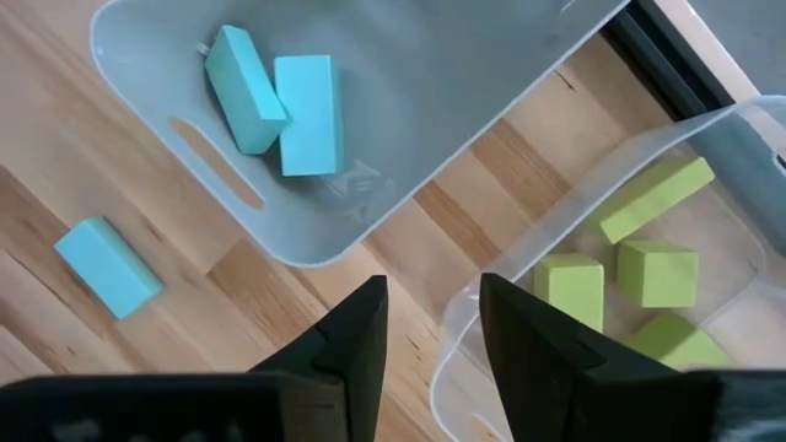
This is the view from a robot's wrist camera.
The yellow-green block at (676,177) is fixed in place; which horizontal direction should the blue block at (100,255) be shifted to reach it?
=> right
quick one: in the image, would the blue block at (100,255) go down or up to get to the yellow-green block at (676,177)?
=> up
